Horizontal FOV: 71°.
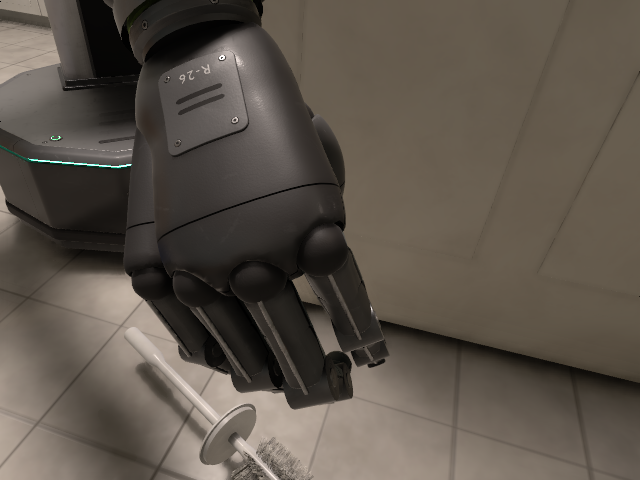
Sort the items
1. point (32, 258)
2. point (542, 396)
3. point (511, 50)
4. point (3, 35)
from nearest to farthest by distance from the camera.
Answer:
point (511, 50), point (542, 396), point (32, 258), point (3, 35)

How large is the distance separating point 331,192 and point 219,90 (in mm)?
61

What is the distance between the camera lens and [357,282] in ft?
0.585

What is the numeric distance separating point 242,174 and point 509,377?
77.3 centimetres

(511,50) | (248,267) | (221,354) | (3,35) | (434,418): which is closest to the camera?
(248,267)

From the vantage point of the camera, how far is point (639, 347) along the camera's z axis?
739 mm

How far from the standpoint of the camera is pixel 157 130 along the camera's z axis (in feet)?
0.594

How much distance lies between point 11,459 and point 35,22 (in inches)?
92.10

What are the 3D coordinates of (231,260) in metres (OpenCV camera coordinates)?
(-0.030, 0.007, 0.154)

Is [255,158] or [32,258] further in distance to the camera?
[32,258]

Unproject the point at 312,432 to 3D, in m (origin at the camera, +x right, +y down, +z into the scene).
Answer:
(-0.011, 0.293, 0.683)

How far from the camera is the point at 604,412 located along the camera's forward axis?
74.9 cm

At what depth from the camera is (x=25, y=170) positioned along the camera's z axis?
0.807 meters

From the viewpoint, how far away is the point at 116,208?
84.0cm

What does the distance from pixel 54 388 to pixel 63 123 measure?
48.7 centimetres

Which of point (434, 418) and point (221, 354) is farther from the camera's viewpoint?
point (434, 418)

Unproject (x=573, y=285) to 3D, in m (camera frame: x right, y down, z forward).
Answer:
(0.397, 0.071, 0.701)

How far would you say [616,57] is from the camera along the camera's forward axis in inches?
20.03

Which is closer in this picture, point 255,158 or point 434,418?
point 255,158

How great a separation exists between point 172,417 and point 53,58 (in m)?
1.819

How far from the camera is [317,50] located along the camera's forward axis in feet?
1.921

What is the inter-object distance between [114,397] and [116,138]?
45.4 centimetres

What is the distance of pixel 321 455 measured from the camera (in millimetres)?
656
